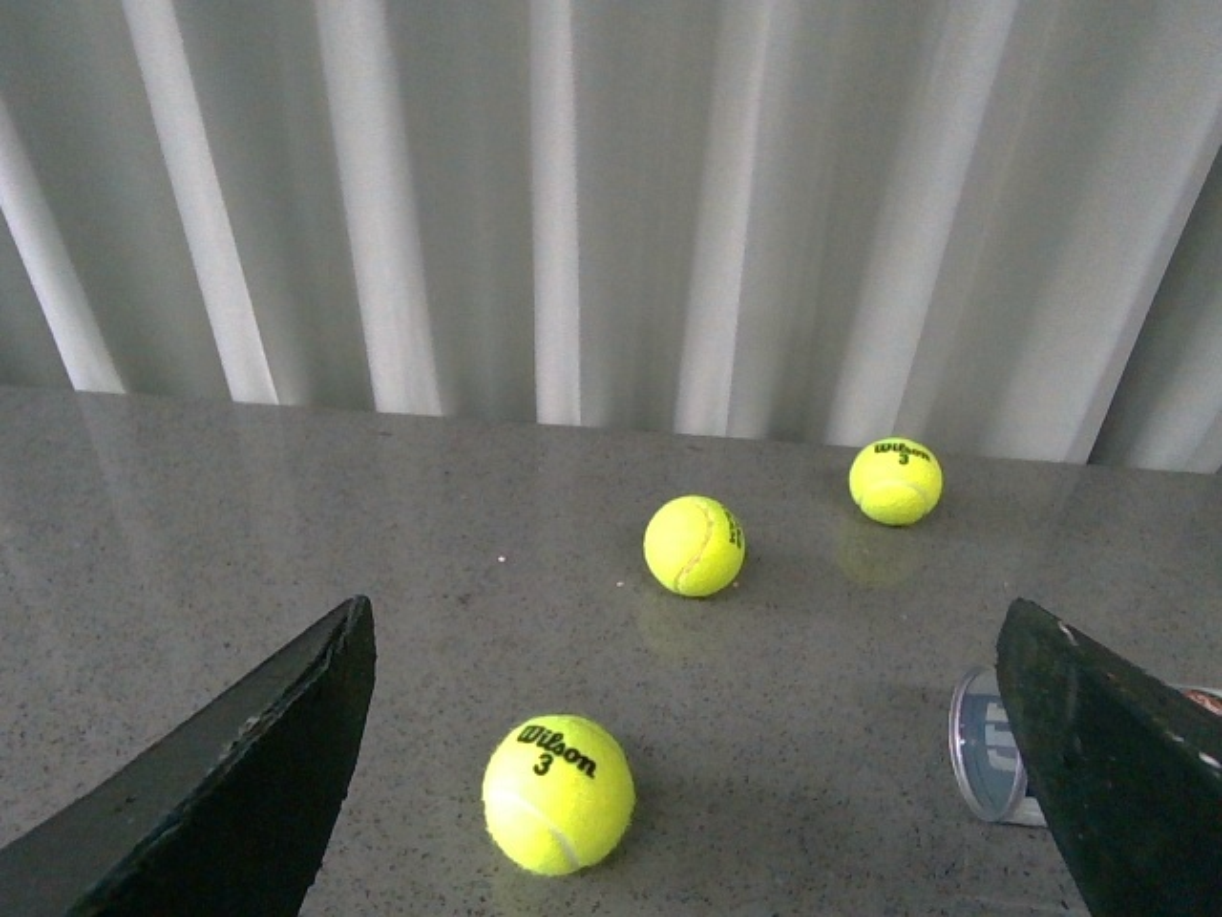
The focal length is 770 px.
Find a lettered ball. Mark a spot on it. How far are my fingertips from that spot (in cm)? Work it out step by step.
Where the fingertips would meet: pixel (676, 630), depth ≈ 10.2 cm
Lettered ball: pixel (898, 472), depth ≈ 57.1 cm
Forward = object depth − fingertip depth = 57.1 − 10.2 = 46.9 cm
Right of the fingertips ≈ 20.7 cm
Down from the fingertips ≈ -1.9 cm
Straight-line distance = √(forward² + right² + down²) = √(46.9² + 20.7² + (-1.9)²) = 51.3 cm
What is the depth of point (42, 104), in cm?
60.3
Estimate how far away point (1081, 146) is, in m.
0.578
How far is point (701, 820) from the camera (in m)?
0.372
